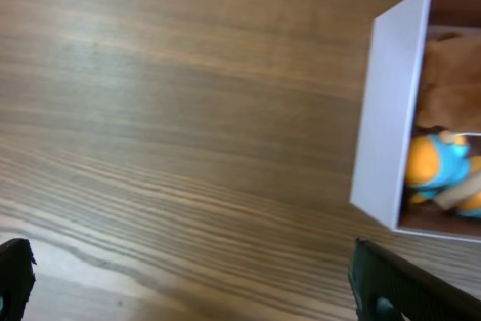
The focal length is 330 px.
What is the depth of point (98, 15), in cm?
36.7
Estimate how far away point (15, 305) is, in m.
0.087
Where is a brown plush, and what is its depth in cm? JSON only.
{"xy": [469, 91], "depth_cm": 26.4}
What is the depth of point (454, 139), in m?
0.291
